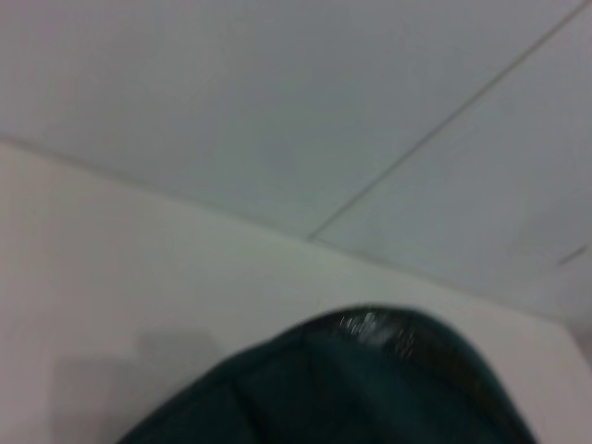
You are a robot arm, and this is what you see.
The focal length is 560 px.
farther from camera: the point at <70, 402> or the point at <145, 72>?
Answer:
The point at <145, 72>
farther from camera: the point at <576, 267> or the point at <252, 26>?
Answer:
The point at <576, 267>
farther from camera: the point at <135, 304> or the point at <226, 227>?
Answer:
The point at <226, 227>
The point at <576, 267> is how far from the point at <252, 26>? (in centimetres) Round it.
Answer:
Around 62 centimeters
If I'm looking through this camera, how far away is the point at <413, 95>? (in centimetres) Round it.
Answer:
Around 47 centimeters
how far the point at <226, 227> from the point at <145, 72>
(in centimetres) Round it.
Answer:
Around 17 centimeters
